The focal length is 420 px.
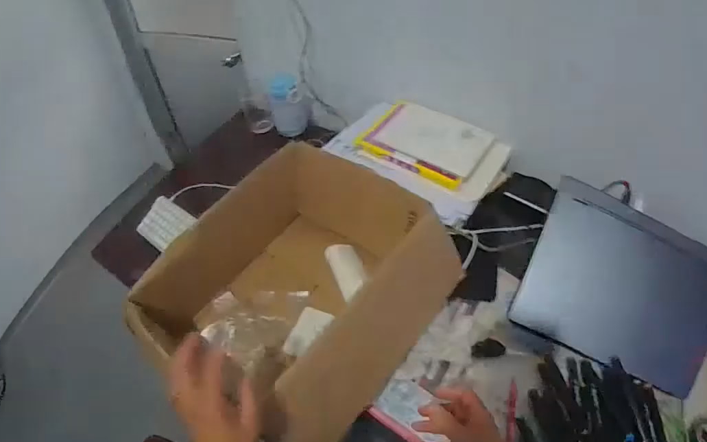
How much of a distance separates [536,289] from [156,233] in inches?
31.91

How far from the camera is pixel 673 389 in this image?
0.505 metres

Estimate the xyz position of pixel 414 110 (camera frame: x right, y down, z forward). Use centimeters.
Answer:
(12.3, -24.0, 88.5)

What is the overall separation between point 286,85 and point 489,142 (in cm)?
48.5

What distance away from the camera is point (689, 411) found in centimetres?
49.3

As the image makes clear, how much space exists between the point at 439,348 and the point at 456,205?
265mm

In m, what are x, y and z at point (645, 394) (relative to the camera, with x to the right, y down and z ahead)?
(0.462, 0.253, 0.510)

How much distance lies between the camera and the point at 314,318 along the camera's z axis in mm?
634

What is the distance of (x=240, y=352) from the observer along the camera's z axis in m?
0.610

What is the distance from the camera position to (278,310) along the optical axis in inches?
27.45

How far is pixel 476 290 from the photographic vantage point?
69.1cm

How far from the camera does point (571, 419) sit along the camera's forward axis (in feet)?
1.700

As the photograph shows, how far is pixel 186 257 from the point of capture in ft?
2.043

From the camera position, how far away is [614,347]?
0.558m

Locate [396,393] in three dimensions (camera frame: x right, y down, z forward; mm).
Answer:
(63, 260, 601)

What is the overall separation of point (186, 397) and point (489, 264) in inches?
21.88
